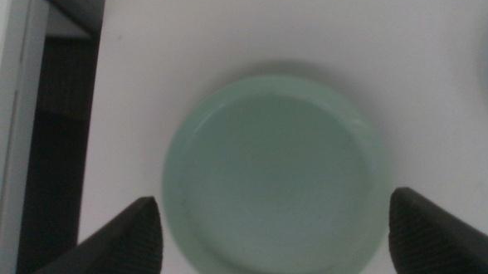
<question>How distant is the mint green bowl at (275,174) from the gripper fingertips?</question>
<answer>19.7 centimeters.</answer>
